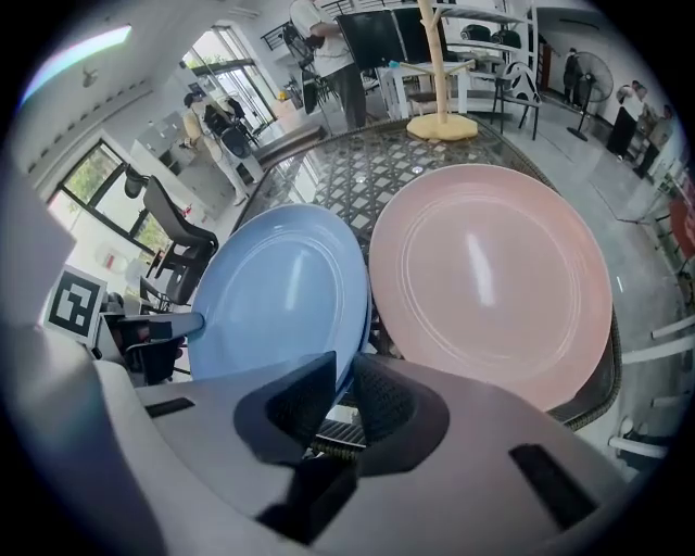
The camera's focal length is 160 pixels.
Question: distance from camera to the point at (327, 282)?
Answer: It's about 0.151 m away.

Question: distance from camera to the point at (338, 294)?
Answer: It's about 0.143 m away.

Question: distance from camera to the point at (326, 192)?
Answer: It's about 0.290 m away.

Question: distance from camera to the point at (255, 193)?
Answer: It's about 0.389 m away.

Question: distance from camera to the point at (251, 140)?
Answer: It's about 2.806 m away.

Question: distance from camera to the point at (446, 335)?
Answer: It's about 0.121 m away.

